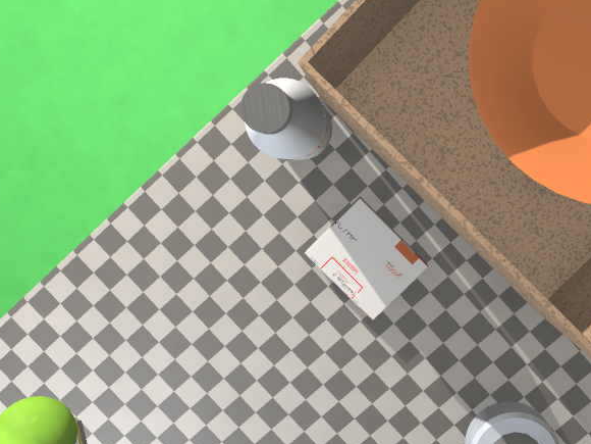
What's the camera depth reading for the bottle located at (x=286, y=119)? I need it in inches. Number only.
15
Figure out whether the box located at (x=366, y=258) or the spot at pixel (x=545, y=25) is nearer the camera.
spot at pixel (x=545, y=25)
How far apart, point to point, are the box located at (x=366, y=258) and the spot at pixel (x=175, y=16)? I need it in inches. Number only.
42
Please tell me whether the spot at pixel (x=264, y=99) or the spot at pixel (x=340, y=81) is farther from the camera.
spot at pixel (x=340, y=81)
quick q: the spot at pixel (x=175, y=16) under 40 inches from the cam?
nope
Estimate how far from the lens the spot at pixel (x=394, y=288) is. I need it in inches. Number only.
23
I'd like the distance from the camera to the spot at pixel (x=566, y=298). I need it in inches. Number only.
22
Estimate the distance that separates the bottle located at (x=286, y=119) and the spot at pixel (x=394, y=288). I need it in inches. Number only.
10
